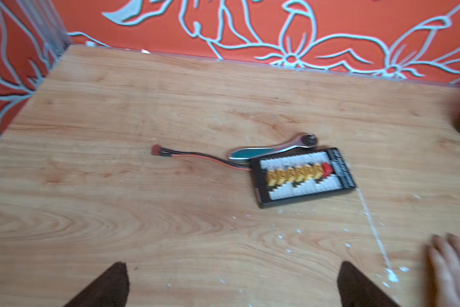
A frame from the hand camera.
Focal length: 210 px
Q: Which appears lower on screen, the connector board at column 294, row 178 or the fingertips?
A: the fingertips
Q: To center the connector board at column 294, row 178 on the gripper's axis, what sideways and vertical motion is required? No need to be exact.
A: 9 cm to the right / 8 cm down
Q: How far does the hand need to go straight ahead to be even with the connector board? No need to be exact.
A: approximately 19 cm
